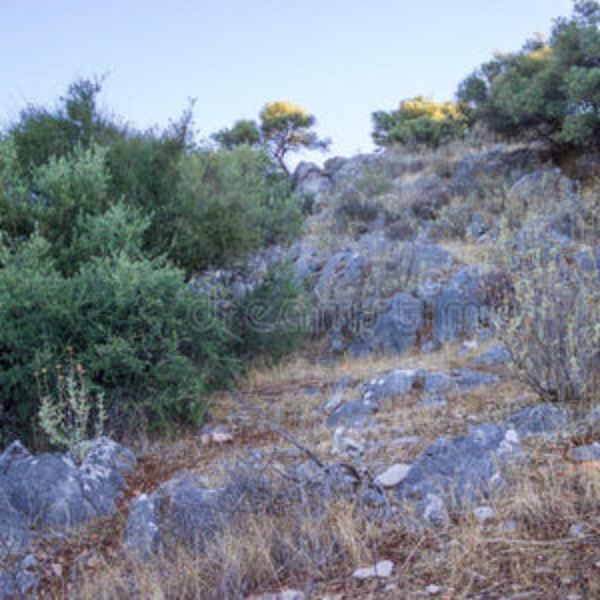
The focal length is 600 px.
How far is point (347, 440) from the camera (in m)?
4.148
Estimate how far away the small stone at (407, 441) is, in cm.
410.2
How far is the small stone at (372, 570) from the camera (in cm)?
264.1
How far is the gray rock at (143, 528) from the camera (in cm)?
337.5
